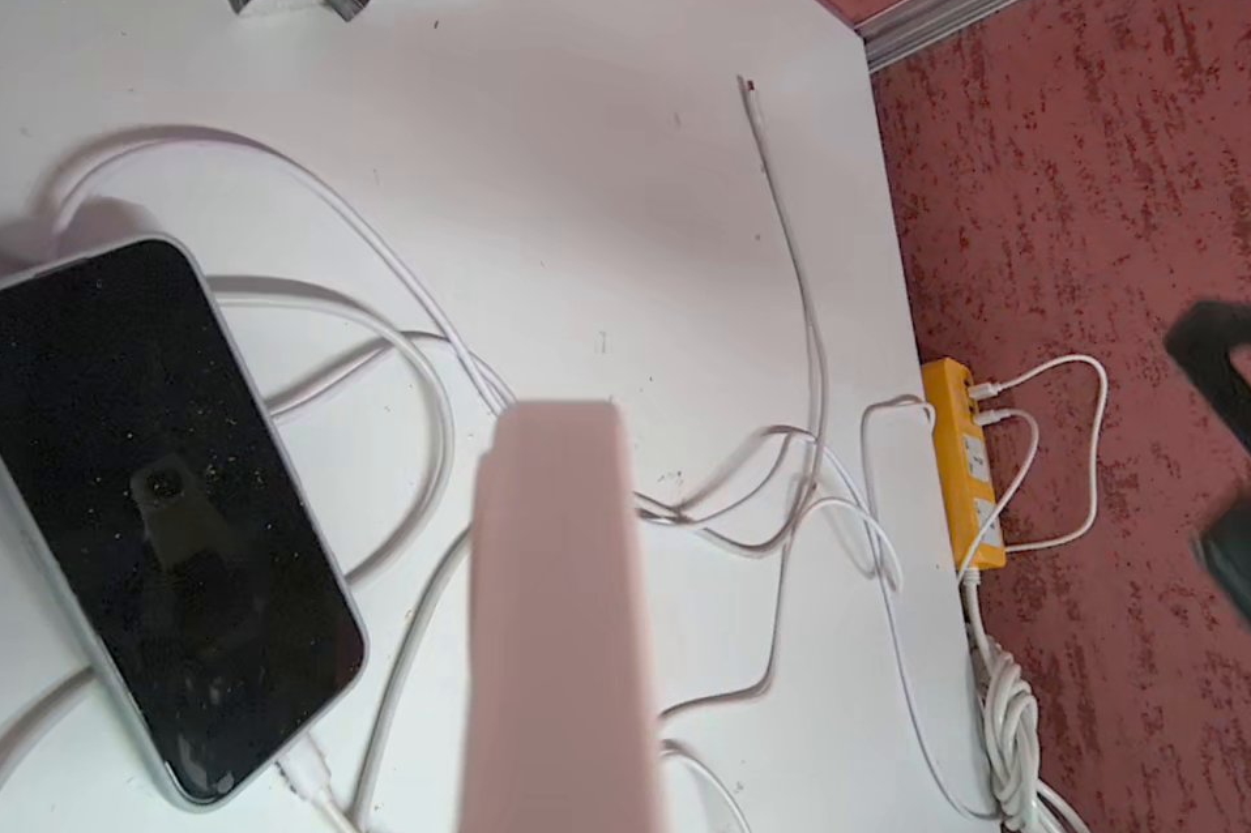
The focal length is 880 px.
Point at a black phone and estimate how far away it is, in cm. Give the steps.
Position in the image: (86, 354)
Endpoints: (45, 267), (283, 745)
Size in the image = √((283 - 45)² + (745 - 267)²) = 534 px
Actual size ≈ 14.9 cm
Depth = focal length × actual size / size in the image = 880 × 14.9 / 534 = 24.6 cm
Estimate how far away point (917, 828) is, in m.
0.554
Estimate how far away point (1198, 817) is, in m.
0.614
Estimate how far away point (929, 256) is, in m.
0.791
